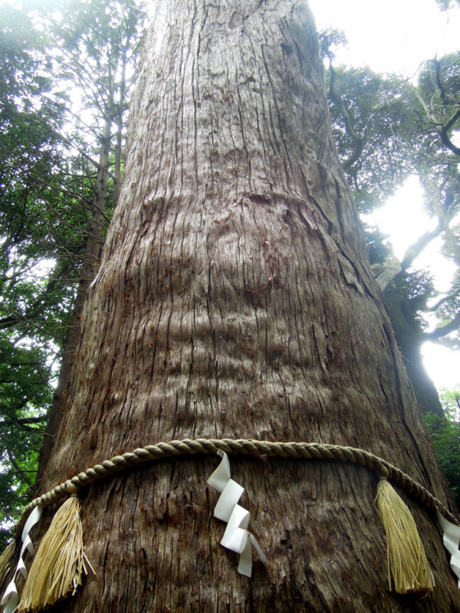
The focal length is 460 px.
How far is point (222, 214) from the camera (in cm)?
211.9
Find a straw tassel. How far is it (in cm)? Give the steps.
Location: (402, 544)
Edge pixels: (383, 478), (415, 590)
Size in the image = √((415 - 383)² + (590 - 478)²) = 116 px
True size ≈ 36.7 cm
Distance from the camera = focal length · true size / size in the image = 460 · 36.7 / 116 = 145.5 cm
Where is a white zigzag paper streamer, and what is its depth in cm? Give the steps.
Location: (234, 516)
Edge pixels: (217, 452), (249, 576)
Size in the image = √((249 - 217)² + (576 - 452)²) = 128 px
True size ≈ 38.3 cm
Distance from the camera = focal length · true size / size in the image = 460 · 38.3 / 128 = 137.6 cm
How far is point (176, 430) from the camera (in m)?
1.585
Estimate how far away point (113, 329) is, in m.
1.948
